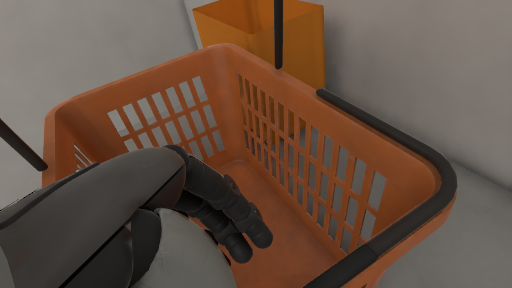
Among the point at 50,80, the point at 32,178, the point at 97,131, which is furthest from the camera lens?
the point at 32,178

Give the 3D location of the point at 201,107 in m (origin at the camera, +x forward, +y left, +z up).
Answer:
(0.531, 0.098, 0.065)

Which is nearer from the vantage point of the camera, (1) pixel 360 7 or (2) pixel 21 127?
(1) pixel 360 7

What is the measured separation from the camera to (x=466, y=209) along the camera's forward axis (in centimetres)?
44.6

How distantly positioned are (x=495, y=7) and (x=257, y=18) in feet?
1.66

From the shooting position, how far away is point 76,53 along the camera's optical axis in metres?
1.25

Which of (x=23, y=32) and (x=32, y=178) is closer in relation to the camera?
(x=23, y=32)

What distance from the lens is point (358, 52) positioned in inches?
23.57

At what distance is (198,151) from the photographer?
662mm

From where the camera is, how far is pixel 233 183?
0.15 m

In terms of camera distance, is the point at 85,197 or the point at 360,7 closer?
the point at 85,197

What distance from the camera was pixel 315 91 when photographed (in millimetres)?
338

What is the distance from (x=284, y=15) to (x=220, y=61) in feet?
0.76

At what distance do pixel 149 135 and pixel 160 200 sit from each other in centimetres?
45.0

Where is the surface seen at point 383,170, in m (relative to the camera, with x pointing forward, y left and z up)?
(0.272, -0.117, -0.024)

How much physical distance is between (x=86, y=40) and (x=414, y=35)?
126.5 cm

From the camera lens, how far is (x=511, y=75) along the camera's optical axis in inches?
15.31

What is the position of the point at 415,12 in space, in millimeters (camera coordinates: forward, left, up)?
(461, -248, 204)

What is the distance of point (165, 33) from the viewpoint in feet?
4.59

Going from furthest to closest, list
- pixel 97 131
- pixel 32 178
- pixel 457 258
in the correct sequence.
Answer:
pixel 32 178, pixel 97 131, pixel 457 258

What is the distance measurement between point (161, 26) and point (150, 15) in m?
0.07

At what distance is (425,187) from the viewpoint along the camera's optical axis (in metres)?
0.23

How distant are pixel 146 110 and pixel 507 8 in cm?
146.1
